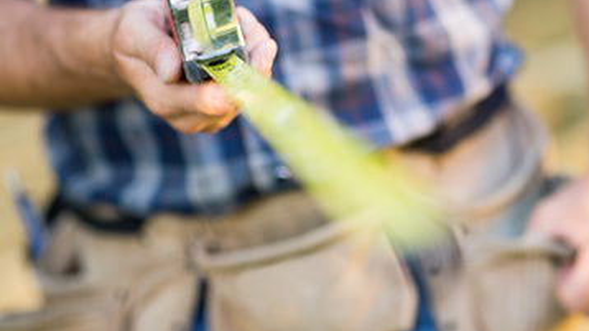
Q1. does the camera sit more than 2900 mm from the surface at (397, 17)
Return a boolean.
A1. false

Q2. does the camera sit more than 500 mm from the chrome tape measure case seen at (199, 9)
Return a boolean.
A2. true

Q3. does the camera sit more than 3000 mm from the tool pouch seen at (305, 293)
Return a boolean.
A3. false

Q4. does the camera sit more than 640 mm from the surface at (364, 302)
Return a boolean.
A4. true

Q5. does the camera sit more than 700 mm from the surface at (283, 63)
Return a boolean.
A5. true

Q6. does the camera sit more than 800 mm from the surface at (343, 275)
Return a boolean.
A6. true

